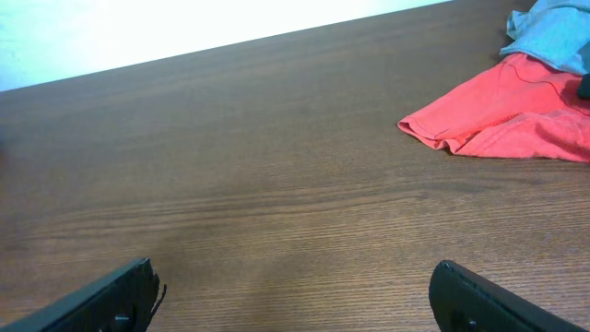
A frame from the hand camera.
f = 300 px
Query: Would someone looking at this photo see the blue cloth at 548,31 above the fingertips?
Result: Yes.
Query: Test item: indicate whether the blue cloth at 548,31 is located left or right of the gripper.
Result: Right, that's it.
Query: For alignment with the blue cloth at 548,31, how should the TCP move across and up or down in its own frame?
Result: Move the gripper 29.7 cm to the right and 6.9 cm up.
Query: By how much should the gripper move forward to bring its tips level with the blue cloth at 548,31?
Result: 31.1 cm or so.
